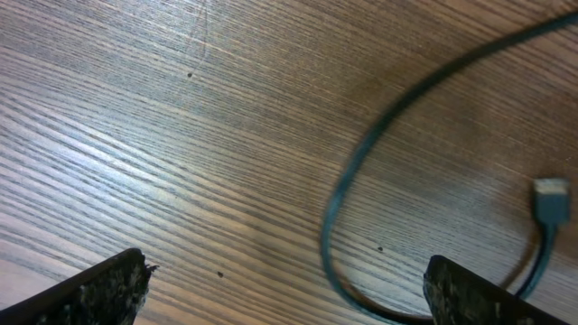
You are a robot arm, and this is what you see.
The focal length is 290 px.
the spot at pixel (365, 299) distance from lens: 19.5 centimetres
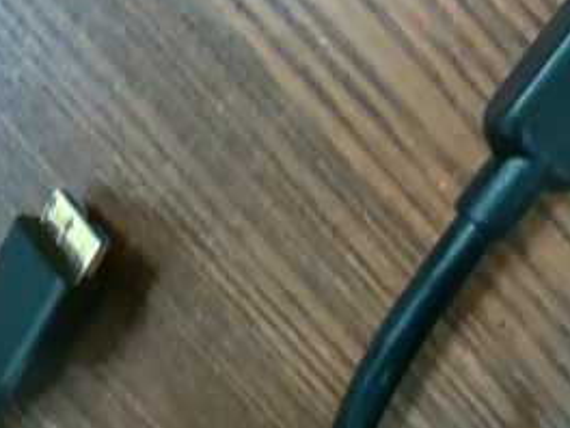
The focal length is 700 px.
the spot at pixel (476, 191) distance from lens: 8.2 centimetres
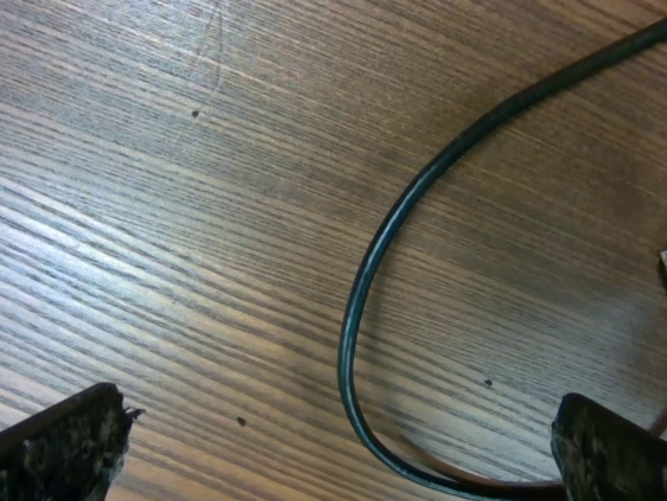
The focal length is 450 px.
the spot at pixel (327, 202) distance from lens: 15.5 centimetres
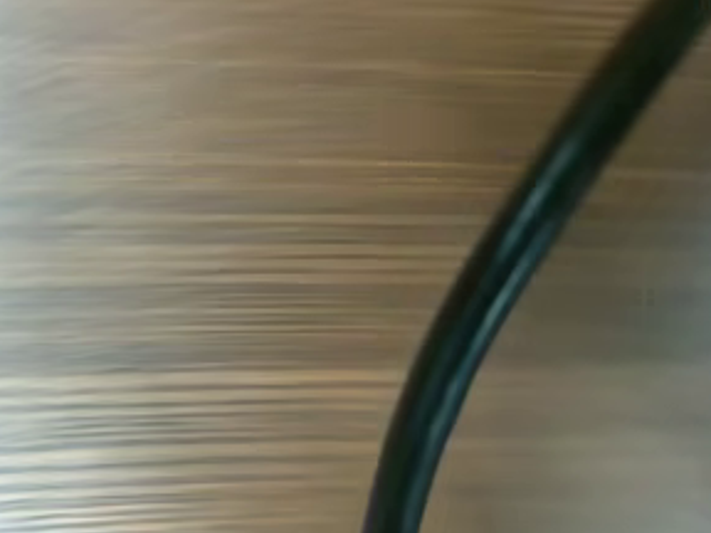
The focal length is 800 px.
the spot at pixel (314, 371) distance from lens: 12.9 centimetres
